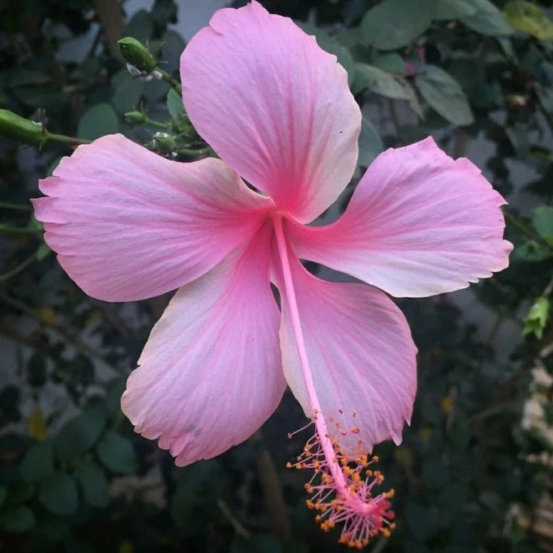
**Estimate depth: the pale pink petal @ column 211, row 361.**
The pale pink petal @ column 211, row 361 is at a depth of 24.0 cm.

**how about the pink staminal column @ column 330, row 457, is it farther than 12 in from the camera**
Nope.

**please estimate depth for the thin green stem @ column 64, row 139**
The thin green stem @ column 64, row 139 appears at a camera distance of 25.3 cm.

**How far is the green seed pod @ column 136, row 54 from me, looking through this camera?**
The green seed pod @ column 136, row 54 sits 25.0 cm from the camera.

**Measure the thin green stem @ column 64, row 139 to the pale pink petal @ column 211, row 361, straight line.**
As the crow flies, the thin green stem @ column 64, row 139 to the pale pink petal @ column 211, row 361 is 7.2 cm.

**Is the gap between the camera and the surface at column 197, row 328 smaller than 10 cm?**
Nope.

